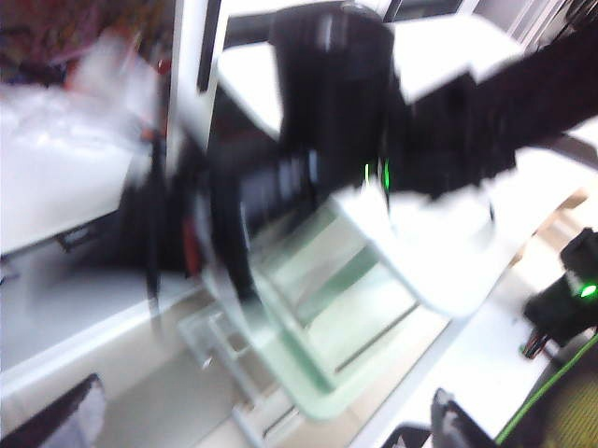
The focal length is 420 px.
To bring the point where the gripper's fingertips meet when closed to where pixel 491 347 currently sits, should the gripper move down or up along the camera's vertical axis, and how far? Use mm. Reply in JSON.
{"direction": "down", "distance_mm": 94}

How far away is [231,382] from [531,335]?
0.810 m

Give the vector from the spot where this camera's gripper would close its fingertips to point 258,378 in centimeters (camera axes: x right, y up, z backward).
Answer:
(-11.9, -36.8, -102.9)

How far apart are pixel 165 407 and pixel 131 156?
24.20 inches

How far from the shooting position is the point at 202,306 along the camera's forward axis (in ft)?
3.952

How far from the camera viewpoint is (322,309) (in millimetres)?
792

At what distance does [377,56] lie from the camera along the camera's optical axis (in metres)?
0.211

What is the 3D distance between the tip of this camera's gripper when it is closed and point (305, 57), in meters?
0.166

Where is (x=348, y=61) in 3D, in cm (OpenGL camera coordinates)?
(2.0, 7.9, -20.5)

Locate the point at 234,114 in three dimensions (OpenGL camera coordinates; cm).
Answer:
(-11.8, 18.3, -69.8)

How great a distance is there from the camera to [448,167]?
25.5 centimetres

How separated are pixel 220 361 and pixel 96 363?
298 millimetres

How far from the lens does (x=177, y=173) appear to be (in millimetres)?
255

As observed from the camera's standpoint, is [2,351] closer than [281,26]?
No

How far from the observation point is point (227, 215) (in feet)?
0.771

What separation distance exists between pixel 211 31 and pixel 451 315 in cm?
45.2

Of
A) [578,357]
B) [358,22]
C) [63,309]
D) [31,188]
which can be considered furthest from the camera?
[63,309]

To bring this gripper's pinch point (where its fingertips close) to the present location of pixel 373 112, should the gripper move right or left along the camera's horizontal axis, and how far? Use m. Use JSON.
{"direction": "right", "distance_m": 0.046}

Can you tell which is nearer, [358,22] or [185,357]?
[358,22]

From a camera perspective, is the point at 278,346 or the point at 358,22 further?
the point at 278,346

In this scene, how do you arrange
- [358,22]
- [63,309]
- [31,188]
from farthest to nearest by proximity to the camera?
[63,309] > [31,188] > [358,22]

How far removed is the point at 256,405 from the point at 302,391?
42.0cm

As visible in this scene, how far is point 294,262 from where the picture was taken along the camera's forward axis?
831 mm

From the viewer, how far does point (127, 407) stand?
1005mm

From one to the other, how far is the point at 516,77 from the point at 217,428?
102.8 centimetres

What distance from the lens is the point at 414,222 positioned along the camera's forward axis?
49.5 centimetres

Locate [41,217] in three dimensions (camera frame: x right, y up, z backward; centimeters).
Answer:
(-41.6, 1.1, -66.8)
